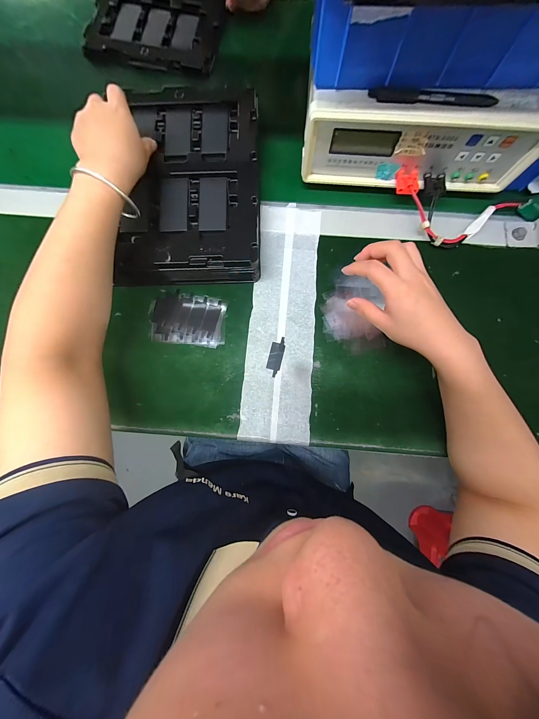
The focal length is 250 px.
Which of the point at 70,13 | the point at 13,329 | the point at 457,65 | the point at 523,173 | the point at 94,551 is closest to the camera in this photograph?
the point at 94,551

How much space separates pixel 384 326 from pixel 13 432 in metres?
0.35

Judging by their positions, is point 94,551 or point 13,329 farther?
point 13,329

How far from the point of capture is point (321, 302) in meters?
0.35

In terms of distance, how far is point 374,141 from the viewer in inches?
11.95

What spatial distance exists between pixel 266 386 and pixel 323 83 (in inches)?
13.92

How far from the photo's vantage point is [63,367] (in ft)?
0.74

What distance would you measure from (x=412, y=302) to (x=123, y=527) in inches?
12.20

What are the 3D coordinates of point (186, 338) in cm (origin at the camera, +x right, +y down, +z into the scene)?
(-11.5, -3.0, 34.0)

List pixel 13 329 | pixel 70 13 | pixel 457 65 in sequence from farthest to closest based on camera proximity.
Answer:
pixel 70 13 → pixel 457 65 → pixel 13 329

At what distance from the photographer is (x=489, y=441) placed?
251mm

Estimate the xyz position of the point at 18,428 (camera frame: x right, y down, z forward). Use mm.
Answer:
(-206, 57, 202)

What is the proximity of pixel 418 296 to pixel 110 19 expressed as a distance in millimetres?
679

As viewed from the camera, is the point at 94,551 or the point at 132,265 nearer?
the point at 94,551

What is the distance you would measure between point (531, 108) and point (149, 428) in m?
0.58

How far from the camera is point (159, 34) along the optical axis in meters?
0.41

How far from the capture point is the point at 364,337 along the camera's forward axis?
0.34 m

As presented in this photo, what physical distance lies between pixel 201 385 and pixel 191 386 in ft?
0.04

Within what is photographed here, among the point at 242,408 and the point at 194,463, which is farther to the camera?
the point at 194,463

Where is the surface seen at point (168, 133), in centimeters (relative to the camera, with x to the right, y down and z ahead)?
(-14.1, -31.4, 33.9)

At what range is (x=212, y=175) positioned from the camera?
32.7 centimetres

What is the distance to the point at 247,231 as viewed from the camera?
12.12 inches

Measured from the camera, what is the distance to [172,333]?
1.120 feet
